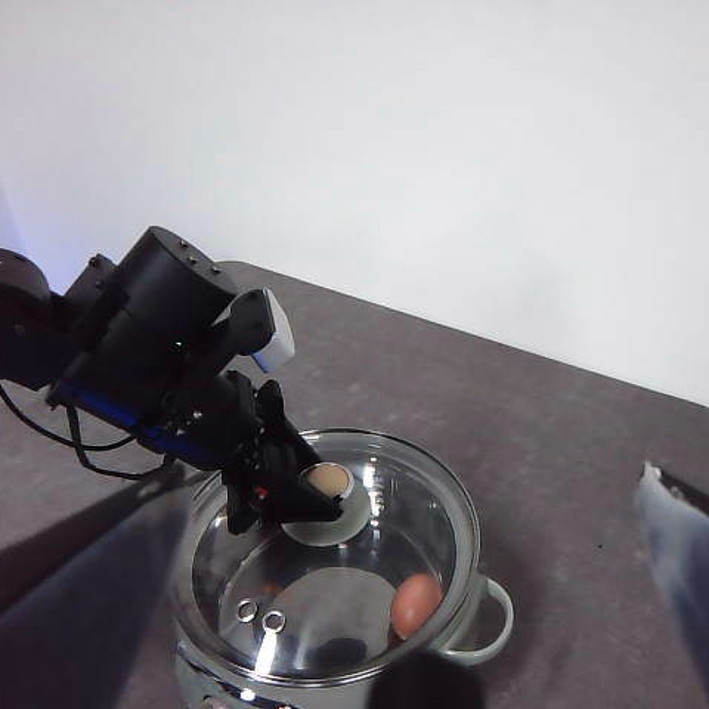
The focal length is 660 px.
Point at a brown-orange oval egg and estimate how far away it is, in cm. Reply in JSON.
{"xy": [417, 603], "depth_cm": 52.9}
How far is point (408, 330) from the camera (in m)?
0.997
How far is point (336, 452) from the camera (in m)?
0.593
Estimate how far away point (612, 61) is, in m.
0.706
